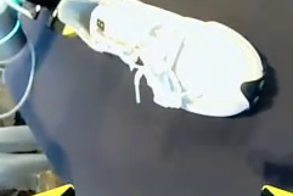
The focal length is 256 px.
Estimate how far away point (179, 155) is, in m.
0.332
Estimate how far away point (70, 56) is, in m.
0.523
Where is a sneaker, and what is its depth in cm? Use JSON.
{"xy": [170, 54], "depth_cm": 25.0}
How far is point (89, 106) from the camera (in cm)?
46.5
